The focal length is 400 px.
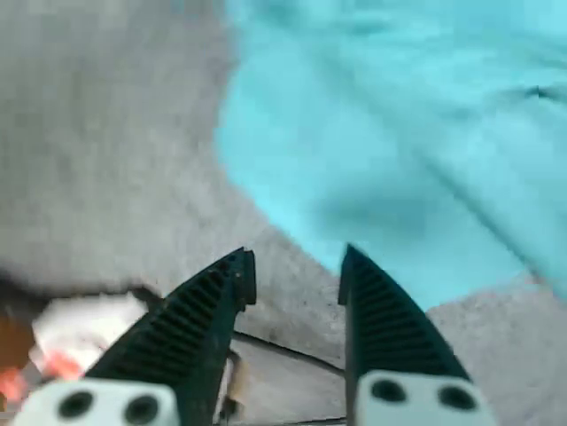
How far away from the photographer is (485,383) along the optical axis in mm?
196

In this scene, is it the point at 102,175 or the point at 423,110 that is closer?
the point at 423,110

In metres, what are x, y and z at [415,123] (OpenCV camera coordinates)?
(0.041, -0.025, 0.120)

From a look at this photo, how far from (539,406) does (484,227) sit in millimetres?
128

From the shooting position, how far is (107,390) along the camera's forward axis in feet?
0.239

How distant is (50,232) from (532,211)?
0.182 meters

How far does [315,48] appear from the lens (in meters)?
0.111

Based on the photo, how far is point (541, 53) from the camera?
0.342ft

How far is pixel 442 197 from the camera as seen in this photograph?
135mm

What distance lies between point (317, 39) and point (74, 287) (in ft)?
0.514

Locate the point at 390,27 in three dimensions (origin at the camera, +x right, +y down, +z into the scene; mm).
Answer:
(29, -47, 106)

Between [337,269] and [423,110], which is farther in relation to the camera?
[337,269]

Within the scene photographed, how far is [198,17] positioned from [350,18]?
0.041 m

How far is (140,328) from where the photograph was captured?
94 millimetres

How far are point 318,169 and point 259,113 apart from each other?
27 millimetres

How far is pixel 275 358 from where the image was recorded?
0.676 feet

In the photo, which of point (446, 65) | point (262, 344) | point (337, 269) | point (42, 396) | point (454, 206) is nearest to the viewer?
point (42, 396)

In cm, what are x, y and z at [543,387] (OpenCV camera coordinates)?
(12.7, 8.6, 19.3)

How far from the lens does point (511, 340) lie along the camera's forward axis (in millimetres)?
175

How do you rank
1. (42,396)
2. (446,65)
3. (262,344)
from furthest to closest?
(262,344) → (446,65) → (42,396)

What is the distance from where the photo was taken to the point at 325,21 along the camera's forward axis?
0.351 feet

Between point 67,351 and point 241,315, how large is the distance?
0.310ft
